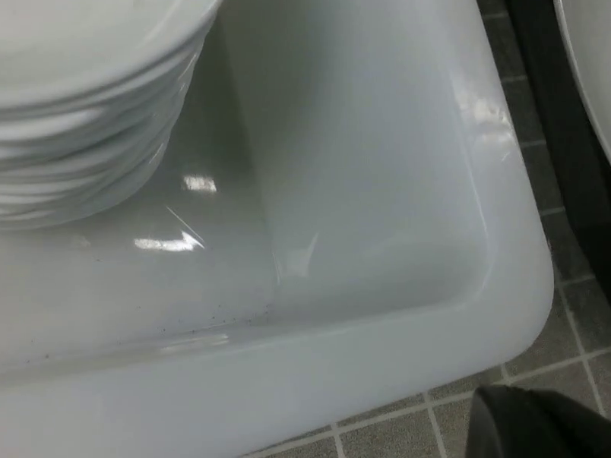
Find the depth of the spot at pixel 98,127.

18.7 centimetres

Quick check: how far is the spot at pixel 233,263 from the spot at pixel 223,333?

3.3 centimetres

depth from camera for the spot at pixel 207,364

15.6 centimetres

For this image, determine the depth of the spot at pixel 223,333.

29.4 centimetres

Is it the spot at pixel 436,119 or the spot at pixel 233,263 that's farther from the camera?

the spot at pixel 233,263

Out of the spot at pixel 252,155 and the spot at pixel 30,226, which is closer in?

the spot at pixel 30,226

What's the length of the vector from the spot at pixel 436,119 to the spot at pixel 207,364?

10.0 centimetres

